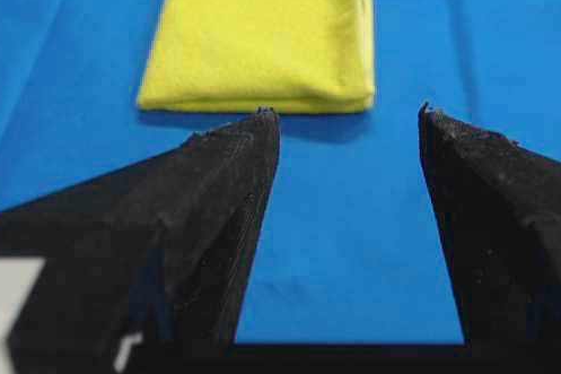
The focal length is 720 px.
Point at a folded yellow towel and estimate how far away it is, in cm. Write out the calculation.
Position in the image: (261, 28)
Opposite edges: (157, 25), (373, 25)
Size in pixels = 373 - 157 = 216 px
Physical size ~ 14.3 cm
Depth = focal length * physical size / size in pixels = 720 * 14.3 / 216 = 47.7 cm
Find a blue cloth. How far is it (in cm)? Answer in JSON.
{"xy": [526, 2], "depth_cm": 53.4}
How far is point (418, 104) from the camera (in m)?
0.46
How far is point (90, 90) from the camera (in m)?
0.45
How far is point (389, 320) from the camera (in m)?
0.35
